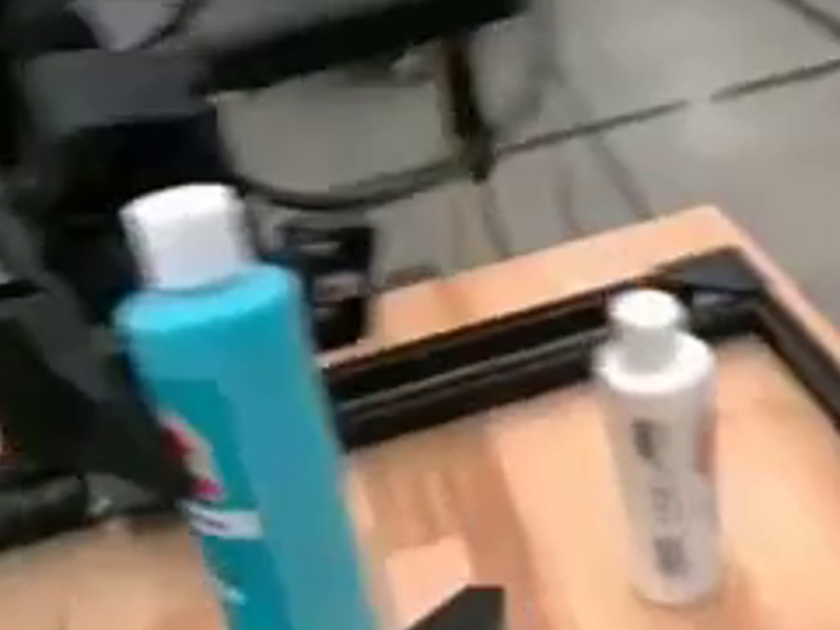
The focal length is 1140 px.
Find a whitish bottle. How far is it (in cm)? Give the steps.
Location: (656, 453)
Opposite edges: (613, 447), (711, 444)
Size in pixels = √((711 - 613)² + (447 - 444)²) = 98 px
True size ≈ 4.4 cm
Depth = focal length · true size / size in pixels = 1140 · 4.4 / 98 = 51.2 cm
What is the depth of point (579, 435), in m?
0.692
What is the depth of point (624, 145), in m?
3.055
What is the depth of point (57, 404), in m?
0.348
